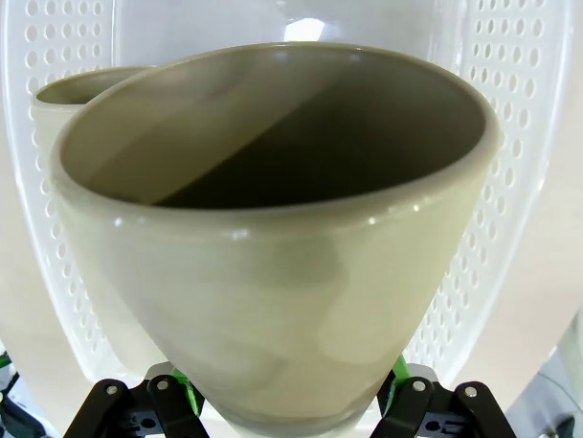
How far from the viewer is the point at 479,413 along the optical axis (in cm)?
8.0

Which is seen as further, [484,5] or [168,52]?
[168,52]

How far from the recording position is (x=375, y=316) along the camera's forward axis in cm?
6.2

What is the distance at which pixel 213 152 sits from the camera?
0.374ft

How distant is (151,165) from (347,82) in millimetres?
65

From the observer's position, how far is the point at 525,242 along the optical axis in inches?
7.75

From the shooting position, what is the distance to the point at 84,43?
14.4cm

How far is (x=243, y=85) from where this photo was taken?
106 millimetres

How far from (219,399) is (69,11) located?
181 mm

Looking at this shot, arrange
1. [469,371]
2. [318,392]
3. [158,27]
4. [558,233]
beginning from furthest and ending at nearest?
[469,371] → [558,233] → [158,27] → [318,392]

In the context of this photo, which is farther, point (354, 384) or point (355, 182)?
point (355, 182)

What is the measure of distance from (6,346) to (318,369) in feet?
1.479

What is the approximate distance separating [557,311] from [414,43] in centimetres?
23.5

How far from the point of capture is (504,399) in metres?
0.270

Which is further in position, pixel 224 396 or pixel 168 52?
pixel 168 52

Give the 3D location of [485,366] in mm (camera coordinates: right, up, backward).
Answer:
(168, -125, -249)

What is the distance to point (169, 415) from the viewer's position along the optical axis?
87 mm

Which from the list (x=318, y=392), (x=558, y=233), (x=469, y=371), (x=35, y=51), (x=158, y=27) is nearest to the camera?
(x=318, y=392)

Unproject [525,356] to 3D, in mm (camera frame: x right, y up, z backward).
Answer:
(207, -118, -242)

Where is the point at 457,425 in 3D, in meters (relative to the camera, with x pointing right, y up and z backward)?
(0.052, -0.063, -0.087)

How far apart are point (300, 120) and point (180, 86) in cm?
4.0

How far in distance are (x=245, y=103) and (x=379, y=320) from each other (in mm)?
80

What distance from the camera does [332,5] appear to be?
150 mm
